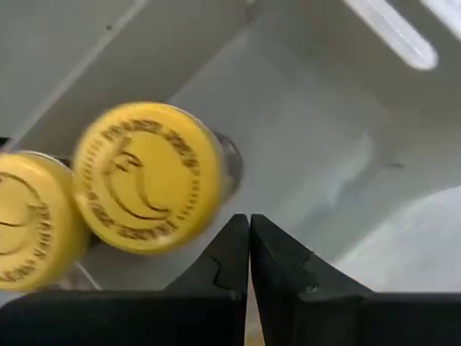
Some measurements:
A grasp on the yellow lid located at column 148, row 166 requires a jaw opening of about 47 mm.
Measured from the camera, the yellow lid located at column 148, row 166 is 95 mm away.
